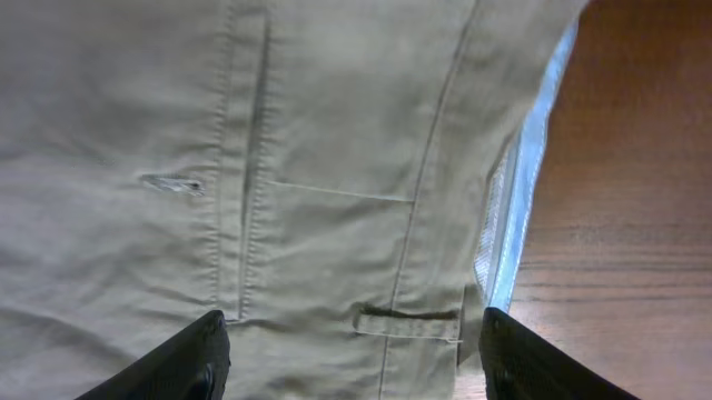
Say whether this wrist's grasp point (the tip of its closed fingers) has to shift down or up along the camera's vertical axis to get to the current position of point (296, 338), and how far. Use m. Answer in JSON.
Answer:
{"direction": "down", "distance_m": 0.046}

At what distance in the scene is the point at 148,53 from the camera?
157 millimetres

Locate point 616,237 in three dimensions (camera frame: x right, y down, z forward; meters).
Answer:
(0.149, 0.021, 0.206)

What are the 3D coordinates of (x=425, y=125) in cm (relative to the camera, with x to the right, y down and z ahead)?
(3.3, -3.7, 17.7)

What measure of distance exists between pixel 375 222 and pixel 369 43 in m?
0.087

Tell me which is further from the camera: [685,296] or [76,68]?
[685,296]

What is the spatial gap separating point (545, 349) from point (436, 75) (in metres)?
0.134

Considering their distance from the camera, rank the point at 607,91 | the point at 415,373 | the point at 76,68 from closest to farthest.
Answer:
the point at 76,68 < the point at 607,91 < the point at 415,373

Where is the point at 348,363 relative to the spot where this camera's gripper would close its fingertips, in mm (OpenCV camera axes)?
(-5, 64, 120)

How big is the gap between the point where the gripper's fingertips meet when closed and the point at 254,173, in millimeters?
107

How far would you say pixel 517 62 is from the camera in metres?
0.171

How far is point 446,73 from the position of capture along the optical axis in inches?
6.70

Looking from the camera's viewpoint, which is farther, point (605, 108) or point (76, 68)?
point (605, 108)

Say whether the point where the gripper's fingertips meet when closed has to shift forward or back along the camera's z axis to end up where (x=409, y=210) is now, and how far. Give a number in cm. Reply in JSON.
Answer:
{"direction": "forward", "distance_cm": 9.5}

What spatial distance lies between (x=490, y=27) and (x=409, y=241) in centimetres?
11.1

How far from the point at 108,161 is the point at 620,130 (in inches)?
10.07

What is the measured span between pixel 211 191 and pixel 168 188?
21 mm

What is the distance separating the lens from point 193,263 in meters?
0.189

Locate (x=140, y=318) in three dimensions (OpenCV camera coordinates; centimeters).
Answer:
(-11.9, 6.4, 19.6)

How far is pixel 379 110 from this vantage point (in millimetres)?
173

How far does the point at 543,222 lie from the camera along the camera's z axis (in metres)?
0.199

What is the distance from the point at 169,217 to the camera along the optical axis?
18.0 centimetres

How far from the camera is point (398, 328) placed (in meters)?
0.209

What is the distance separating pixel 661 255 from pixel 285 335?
22.7cm

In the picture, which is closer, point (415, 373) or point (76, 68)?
point (76, 68)

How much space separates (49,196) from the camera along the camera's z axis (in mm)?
172

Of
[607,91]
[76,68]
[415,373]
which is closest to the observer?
[76,68]
